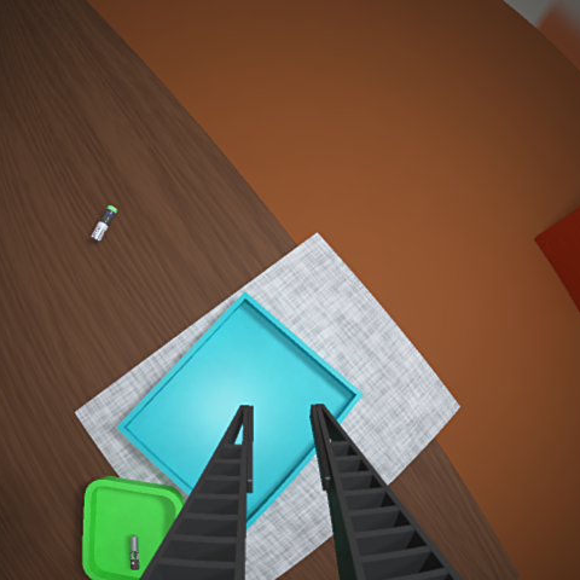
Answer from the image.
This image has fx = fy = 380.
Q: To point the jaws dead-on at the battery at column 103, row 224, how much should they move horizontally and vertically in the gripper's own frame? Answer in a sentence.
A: Correction is 0.206 metres to the left and 0.013 metres up.
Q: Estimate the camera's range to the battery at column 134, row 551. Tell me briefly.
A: 0.349 metres or so.
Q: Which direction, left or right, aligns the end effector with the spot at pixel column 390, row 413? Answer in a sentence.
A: For the spot at pixel column 390, row 413, it's right.
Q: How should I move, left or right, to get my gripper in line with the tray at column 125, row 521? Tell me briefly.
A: left
